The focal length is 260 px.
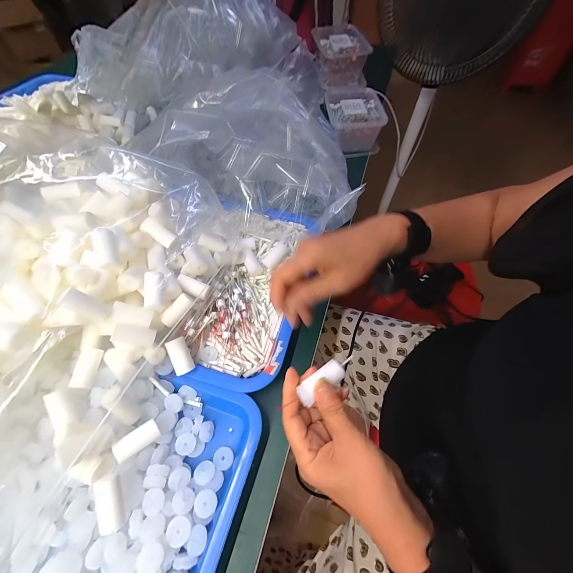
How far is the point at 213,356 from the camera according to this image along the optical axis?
12.93 inches

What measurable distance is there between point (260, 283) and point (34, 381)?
0.895 feet

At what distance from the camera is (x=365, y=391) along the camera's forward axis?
1.588 feet

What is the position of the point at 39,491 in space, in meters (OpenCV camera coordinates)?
(-0.230, 0.191, 0.241)

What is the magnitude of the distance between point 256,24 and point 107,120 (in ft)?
1.315

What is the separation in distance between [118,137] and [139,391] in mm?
520

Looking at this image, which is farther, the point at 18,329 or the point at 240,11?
the point at 240,11

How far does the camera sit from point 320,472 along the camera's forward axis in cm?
21.0

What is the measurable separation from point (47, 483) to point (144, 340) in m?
0.152

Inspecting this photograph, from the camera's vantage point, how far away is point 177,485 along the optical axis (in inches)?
10.22

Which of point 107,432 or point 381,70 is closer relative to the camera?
point 107,432

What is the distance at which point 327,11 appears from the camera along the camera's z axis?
769 millimetres

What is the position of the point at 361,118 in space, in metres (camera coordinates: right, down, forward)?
(0.158, -0.356, 0.547)

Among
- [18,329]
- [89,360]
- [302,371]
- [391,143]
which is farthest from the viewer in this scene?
[391,143]

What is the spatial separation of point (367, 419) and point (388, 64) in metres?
0.769

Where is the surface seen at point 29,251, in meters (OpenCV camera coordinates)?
(-0.266, -0.036, 0.266)

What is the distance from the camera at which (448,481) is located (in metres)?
0.233

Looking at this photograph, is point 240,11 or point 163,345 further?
point 240,11

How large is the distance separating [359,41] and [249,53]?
0.264 metres

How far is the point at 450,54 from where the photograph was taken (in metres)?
0.844

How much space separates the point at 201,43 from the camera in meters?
0.601

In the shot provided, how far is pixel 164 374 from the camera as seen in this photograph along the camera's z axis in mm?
303

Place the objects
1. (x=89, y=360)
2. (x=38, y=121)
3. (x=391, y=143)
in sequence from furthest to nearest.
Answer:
(x=391, y=143) > (x=38, y=121) > (x=89, y=360)
